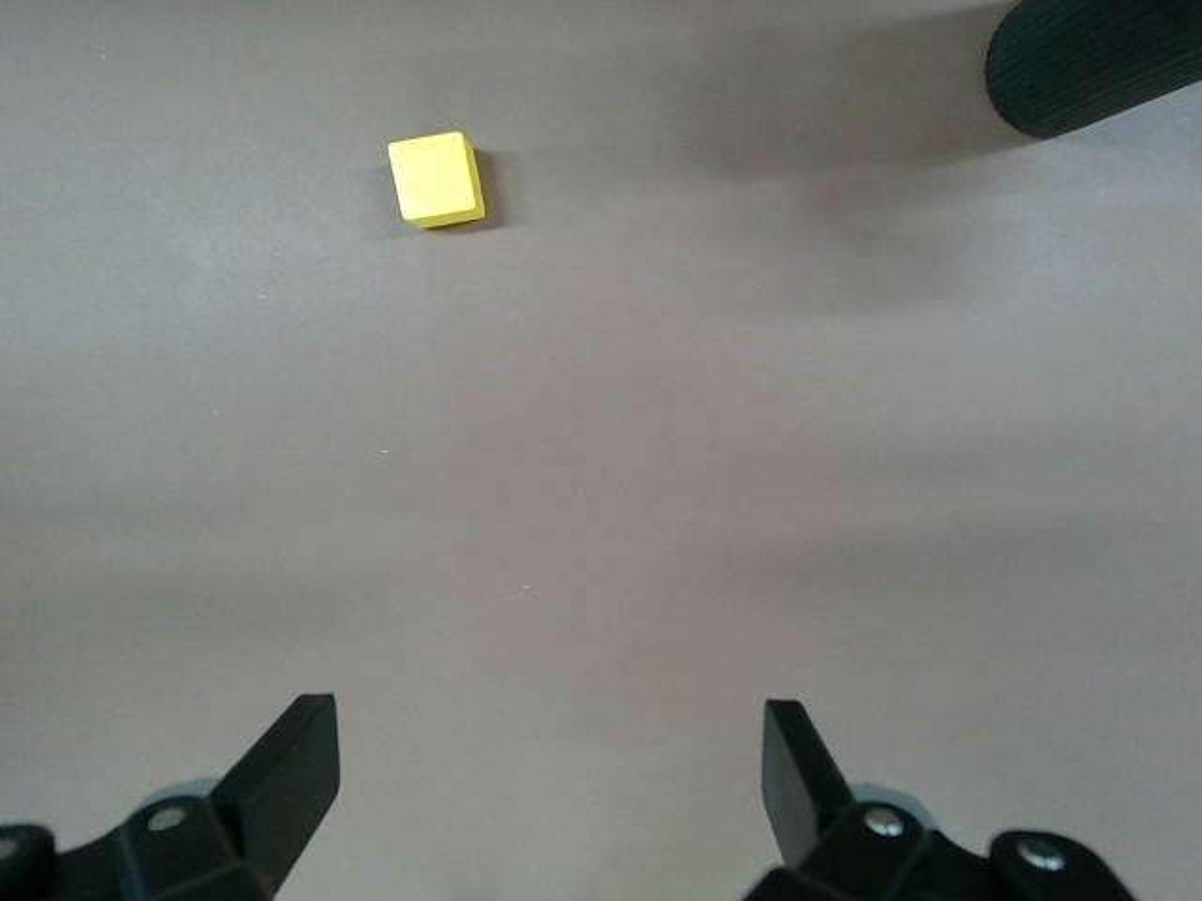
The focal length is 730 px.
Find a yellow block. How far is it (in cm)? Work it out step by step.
Pixel: (436, 173)
Endpoints: (427, 135), (445, 223)
Size in the image = √((445 − 427)² + (223 − 135)²) = 90 px
Real size ≈ 5.5 cm
Distance = focal length × real size ÷ size in the image = 730 × 5.5 ÷ 90 = 44.6 cm
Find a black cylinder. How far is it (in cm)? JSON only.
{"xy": [1071, 64], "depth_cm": 41.3}
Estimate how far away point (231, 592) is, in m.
0.583
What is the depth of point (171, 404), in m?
0.553
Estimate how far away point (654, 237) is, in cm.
52.7
